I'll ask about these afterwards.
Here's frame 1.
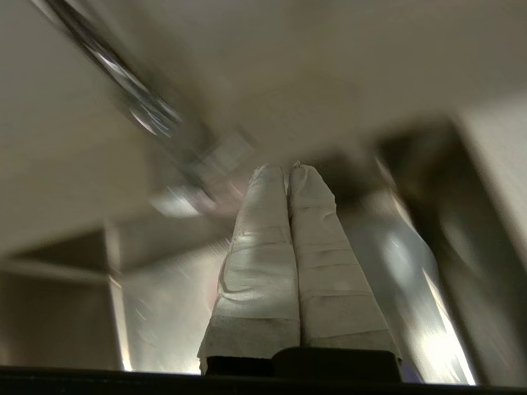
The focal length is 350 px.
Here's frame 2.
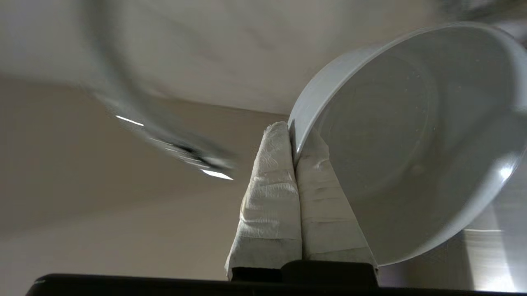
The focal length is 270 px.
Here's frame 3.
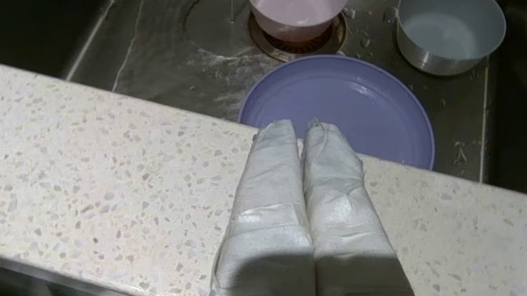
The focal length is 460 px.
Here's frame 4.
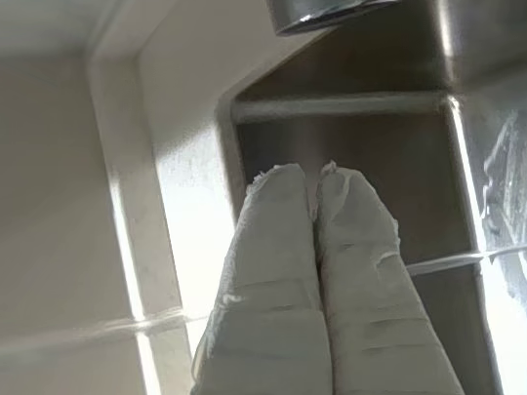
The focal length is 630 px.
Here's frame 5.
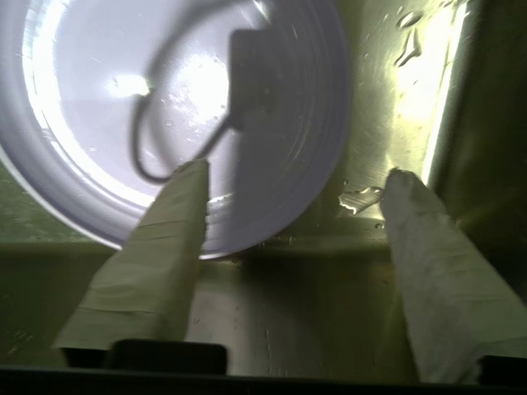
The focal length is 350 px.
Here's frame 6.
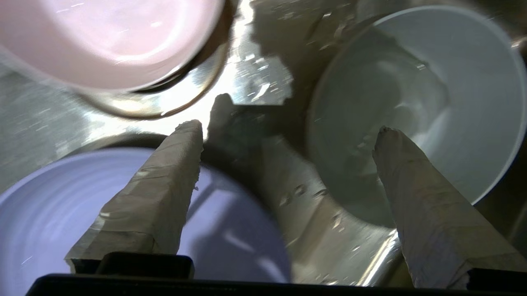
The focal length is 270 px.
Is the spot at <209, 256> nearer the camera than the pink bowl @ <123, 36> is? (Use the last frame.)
no
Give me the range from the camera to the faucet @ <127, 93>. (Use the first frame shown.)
10 inches
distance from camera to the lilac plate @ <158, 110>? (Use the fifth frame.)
8 inches
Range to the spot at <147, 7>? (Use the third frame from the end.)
22 inches
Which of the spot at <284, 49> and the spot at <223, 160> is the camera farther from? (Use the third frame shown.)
the spot at <284, 49>
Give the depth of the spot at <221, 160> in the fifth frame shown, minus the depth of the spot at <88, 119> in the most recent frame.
2 inches
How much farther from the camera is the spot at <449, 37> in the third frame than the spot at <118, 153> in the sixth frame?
16 inches
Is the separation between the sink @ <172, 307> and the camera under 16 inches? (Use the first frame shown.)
no
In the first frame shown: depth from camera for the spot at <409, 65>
14 inches
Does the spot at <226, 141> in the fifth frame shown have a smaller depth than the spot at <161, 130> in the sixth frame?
no
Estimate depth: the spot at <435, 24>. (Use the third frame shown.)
23 inches
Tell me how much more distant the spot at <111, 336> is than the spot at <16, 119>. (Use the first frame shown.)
7 inches
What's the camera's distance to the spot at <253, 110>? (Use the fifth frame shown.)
8 inches
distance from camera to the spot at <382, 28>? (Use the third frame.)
23 inches
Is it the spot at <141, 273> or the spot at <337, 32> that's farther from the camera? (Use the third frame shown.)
the spot at <337, 32>
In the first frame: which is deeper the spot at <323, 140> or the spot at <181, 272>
the spot at <181, 272>
